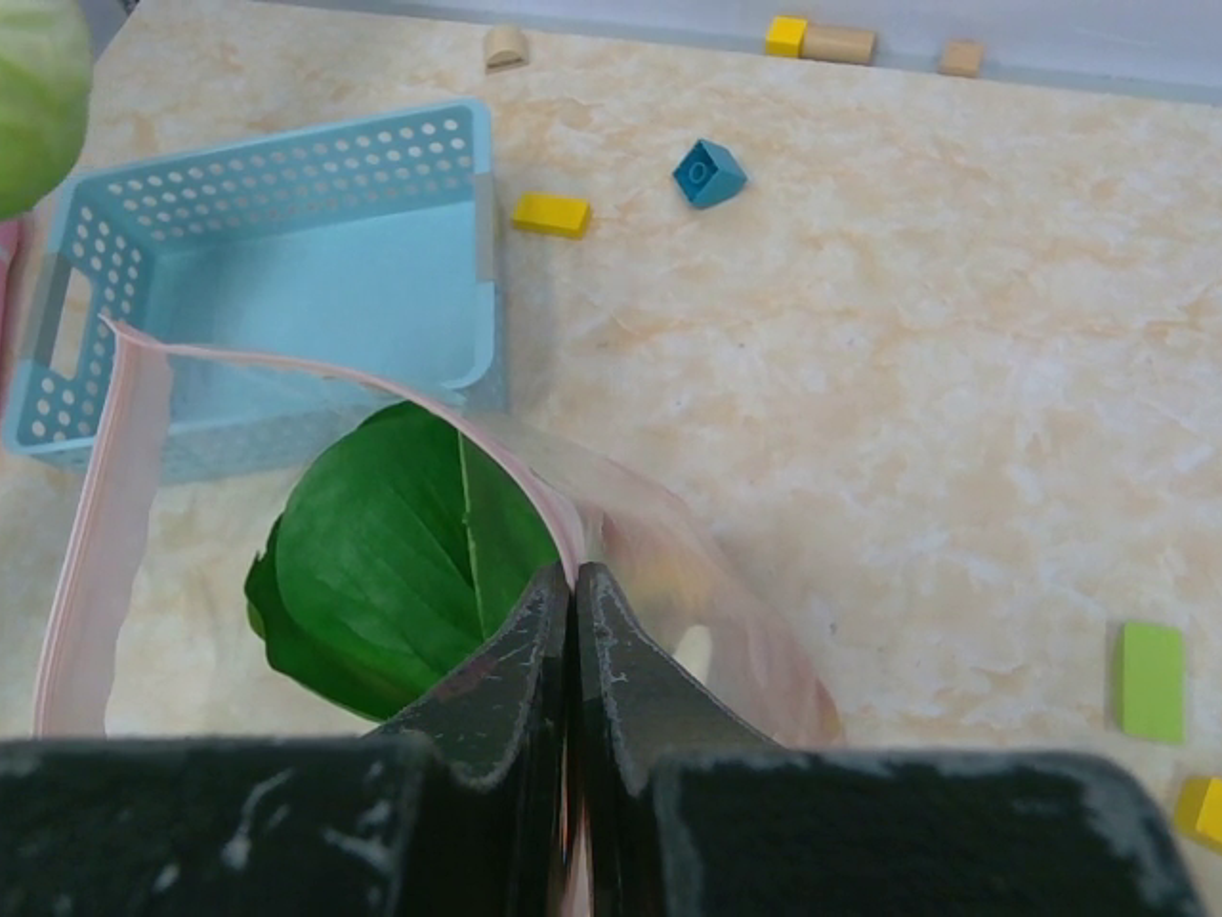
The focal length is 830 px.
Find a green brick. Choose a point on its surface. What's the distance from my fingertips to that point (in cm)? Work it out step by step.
Where the fingertips would meet: pixel (576, 578), depth ≈ 14.9 cm
Green brick: pixel (1152, 658), depth ≈ 39.3 cm
Ahead = object depth − fingertip depth = 39.3 − 14.9 = 24.4 cm
Right of the fingertips ≈ 27.1 cm
Down from the fingertips ≈ 7.3 cm
Total distance = √(ahead² + right² + down²) = √(24.4² + 27.1² + 7.3²) = 37.2 cm
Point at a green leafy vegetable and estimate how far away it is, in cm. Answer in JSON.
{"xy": [409, 545], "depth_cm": 22.0}
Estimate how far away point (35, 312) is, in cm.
50.8
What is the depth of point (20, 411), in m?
0.48
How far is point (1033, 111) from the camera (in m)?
0.55
